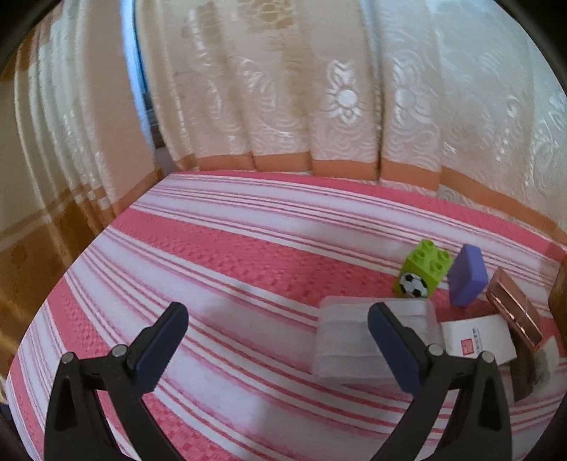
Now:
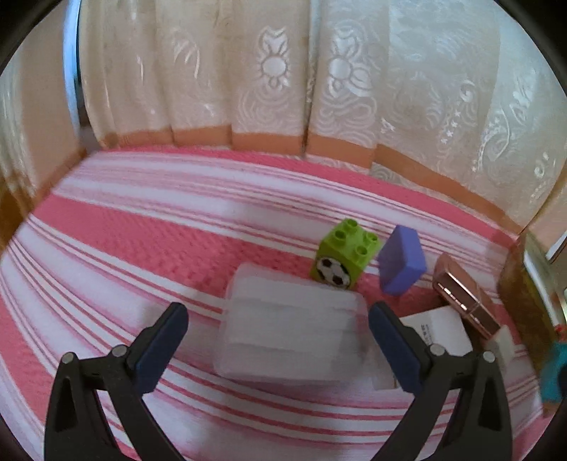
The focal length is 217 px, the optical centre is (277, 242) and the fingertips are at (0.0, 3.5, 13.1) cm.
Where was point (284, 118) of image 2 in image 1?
[359, 146]
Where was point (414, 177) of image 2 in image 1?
[475, 196]
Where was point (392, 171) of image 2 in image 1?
[456, 191]
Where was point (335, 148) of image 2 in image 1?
[406, 172]
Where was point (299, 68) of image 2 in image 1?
[368, 98]
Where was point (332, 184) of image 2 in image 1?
[406, 208]
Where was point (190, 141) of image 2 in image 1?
[271, 166]
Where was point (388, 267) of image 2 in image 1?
[456, 281]
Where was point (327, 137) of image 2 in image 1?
[399, 162]
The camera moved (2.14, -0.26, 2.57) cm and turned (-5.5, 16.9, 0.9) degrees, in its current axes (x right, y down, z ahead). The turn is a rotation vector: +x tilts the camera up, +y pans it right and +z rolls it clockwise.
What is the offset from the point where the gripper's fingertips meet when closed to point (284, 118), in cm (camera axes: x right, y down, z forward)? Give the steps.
Same point in image 1: (359, 146)
Lens distortion: too large to triangulate
Depth by eye ≈ 22.6 cm
Right of the camera ≈ 0.8 cm
Down from the camera ≈ -14.6 cm
From the fingertips = (right, down, depth) - fingertips = (0.8, -14.6, 22.6) - (0.0, 3.5, 13.1) = (0.8, -18.1, 9.5) cm
Between the fingers? no
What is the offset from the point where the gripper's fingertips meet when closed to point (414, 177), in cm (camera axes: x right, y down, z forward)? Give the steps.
Same point in image 1: (475, 196)
Lens distortion: too large to triangulate
Depth by eye ≈ 25.7 cm
Right of the camera ≈ 19.7 cm
Down from the camera ≈ -9.4 cm
From the fingertips = (right, down, depth) - fingertips = (19.7, -9.4, 25.7) - (0.0, 3.5, 13.1) = (19.7, -12.9, 12.6) cm
Between the fingers? no
